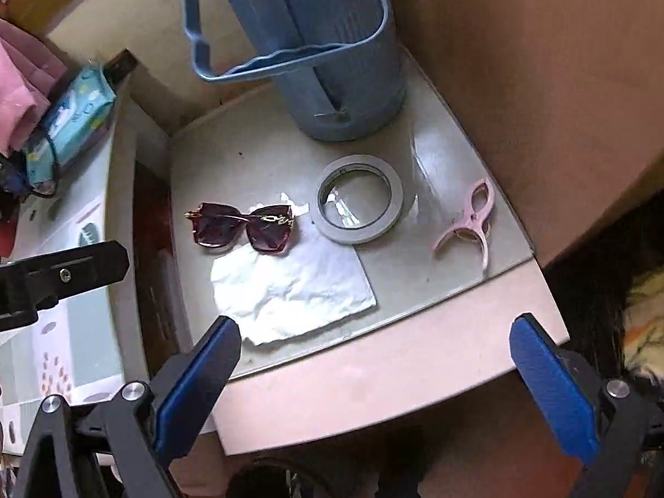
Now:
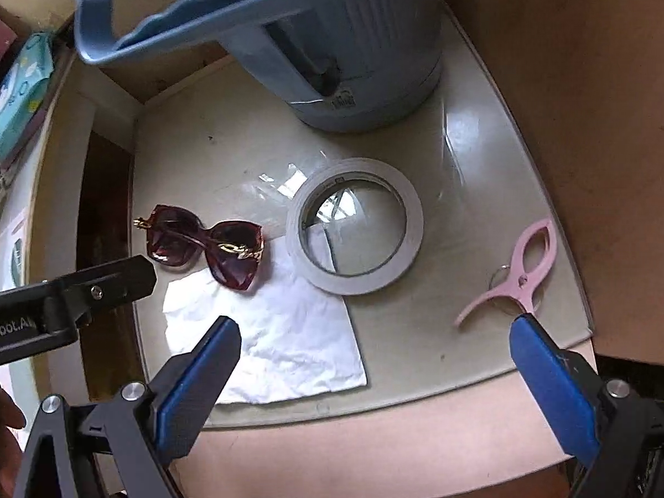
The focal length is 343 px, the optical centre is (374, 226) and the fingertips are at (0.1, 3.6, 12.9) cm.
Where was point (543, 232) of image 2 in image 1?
[483, 186]
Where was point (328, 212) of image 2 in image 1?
[337, 192]
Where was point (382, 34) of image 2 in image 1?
[367, 70]
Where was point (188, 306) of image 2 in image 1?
[233, 273]
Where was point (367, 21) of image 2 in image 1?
[359, 62]
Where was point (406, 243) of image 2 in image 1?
[392, 204]
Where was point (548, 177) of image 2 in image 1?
[482, 150]
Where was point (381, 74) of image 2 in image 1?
[367, 96]
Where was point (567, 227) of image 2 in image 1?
[499, 179]
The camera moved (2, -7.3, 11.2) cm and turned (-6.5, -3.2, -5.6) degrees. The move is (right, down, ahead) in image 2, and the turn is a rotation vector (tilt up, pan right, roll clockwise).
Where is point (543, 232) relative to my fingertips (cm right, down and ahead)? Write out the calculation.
In image 1: (483, 186)
Lens distortion: noticeable, but triangulation still works here
With the camera's turn undone = (483, 186) rotated by (6.5, 3.2, 5.6) degrees = (512, 157)
Parallax in y = 157 − 232 = -75 px
Pixels from centre = 157 − 226 = -69 px
Depth = (focal length × move down − pixels from centre × move ahead) / parallax = (343 × (-7.3) − (-69) × 11.2) / (-75) = (-2503.9 − (-772.8)) / (-75) = -1731.1 / (-75) = 23.1 cm
Right of the camera ≈ 12.4 cm
Down from the camera ≈ 0.5 cm
Offset = (right, down, depth) − fingertips = (12.4, 0.5, 23.1) − (0.1, 3.6, 12.9) = (12.3, -3.1, 10.2) cm
Would closing now pinch that exact spot? no
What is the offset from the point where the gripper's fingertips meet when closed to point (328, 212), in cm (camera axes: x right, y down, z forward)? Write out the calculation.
In image 1: (337, 192)
Lens distortion: small
With the camera's turn undone = (337, 192) rotated by (6.5, 3.2, 5.6) degrees = (361, 150)
Parallax in y = 150 − 212 = -62 px
Pixels from centre = 150 − 226 = -76 px
Depth = (focal length × move down − pixels from centre × move ahead) / parallax = (343 × (-7.3) − (-76) × 11.2) / (-62) = (-2503.9 − (-851.2)) / (-62) = -1652.7 / (-62) = 26.7 cm
Right of the camera = (x − centre x) × depth / focal length = (328 − 374) × 26.7 / 343 = -3.6 cm
Down from the camera = (y − centre y) × depth / focal length = (212 − 226) × 26.7 / 343 = -1.1 cm
Offset = (right, down, depth) − fingertips = (-3.6, -1.1, 26.7) − (0.1, 3.6, 12.9) = (-3.7, -4.7, 13.8) cm
Would closing now pinch that exact spot? no
